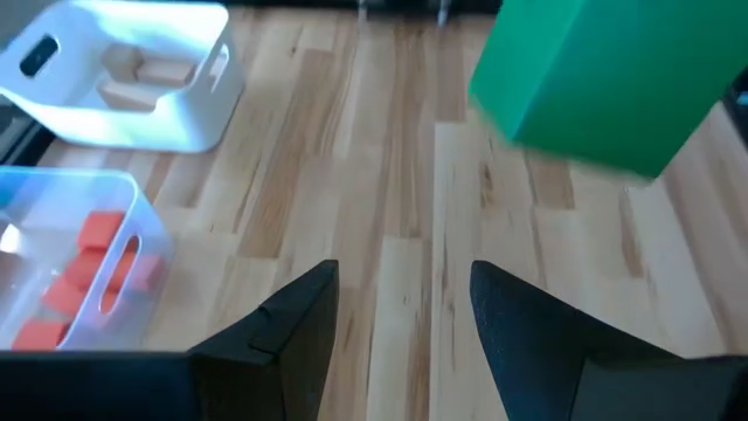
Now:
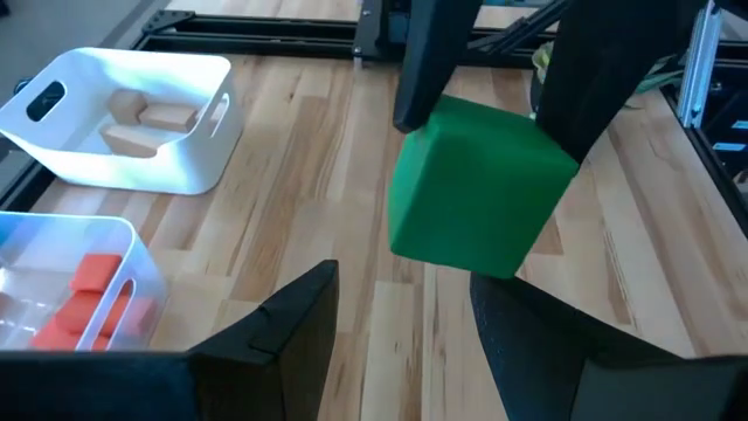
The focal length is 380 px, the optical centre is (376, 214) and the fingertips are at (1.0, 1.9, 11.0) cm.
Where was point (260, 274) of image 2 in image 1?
[266, 231]
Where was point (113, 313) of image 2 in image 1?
[120, 270]
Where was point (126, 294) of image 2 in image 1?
[132, 250]
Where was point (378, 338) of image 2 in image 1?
[386, 293]
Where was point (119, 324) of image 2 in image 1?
[127, 280]
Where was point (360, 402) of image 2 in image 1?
[369, 356]
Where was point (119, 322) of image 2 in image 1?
[126, 278]
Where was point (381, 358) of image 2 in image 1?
[390, 312]
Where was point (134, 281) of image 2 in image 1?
[140, 238]
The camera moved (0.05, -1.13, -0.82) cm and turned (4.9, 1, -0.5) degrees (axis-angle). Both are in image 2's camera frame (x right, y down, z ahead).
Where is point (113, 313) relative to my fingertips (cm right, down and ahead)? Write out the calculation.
Same point in image 1: (120, 270)
Lens distortion: small, but the point shifts too little to triangulate reliably
Estimated depth ≈ 27.3 cm
Right of the camera ≈ -19.1 cm
Down from the camera ≈ 7.3 cm
From the fingertips = (right, down, depth) - fingertips = (-19.1, 7.3, 27.3) - (1.0, 1.9, 11.0) = (-20.1, 5.4, 16.3) cm
Between the fingers? no
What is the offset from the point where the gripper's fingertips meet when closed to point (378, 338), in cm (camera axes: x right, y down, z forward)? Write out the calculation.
Same point in image 1: (386, 293)
Lens distortion: small, but the point shifts too little to triangulate reliably
Estimated depth ≈ 30.7 cm
Right of the camera = (x - centre x) * depth / focal length = (378 - 376) * 30.7 / 380 = 0.2 cm
Down from the camera = (y - centre y) * depth / focal length = (338 - 214) * 30.7 / 380 = 10.0 cm
From the fingertips = (right, down, depth) - fingertips = (0.2, 10.0, 30.7) - (1.0, 1.9, 11.0) = (-0.8, 8.1, 19.7) cm
Between the fingers? no
